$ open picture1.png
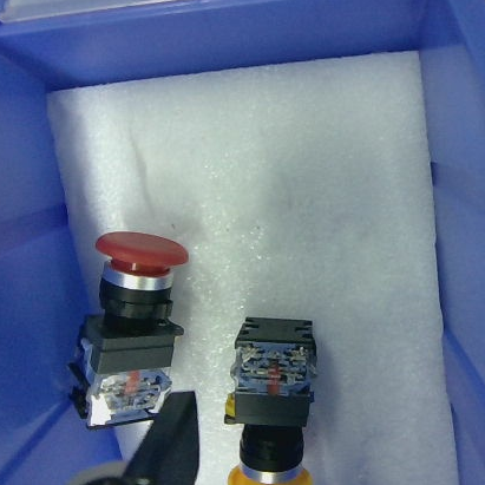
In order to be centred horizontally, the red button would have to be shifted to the right.
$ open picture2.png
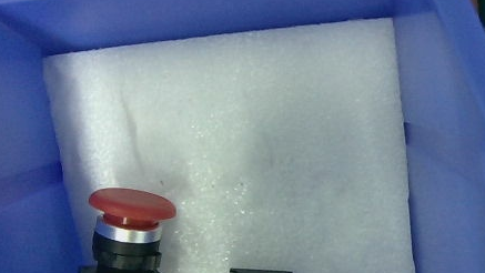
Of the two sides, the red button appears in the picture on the left.
